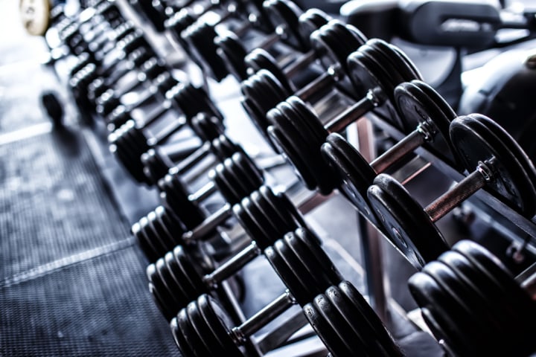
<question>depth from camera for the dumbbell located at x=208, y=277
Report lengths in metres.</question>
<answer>1.772 m.</answer>
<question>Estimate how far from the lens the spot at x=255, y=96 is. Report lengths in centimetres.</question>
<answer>181.1 cm.</answer>
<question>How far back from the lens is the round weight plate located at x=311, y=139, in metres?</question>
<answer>1.641 m.</answer>
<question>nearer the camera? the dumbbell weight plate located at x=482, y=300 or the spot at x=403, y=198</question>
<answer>The dumbbell weight plate located at x=482, y=300.</answer>
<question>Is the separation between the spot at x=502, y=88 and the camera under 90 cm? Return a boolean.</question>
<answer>False</answer>
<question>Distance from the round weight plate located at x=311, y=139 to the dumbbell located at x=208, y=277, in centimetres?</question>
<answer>38.9 cm.</answer>
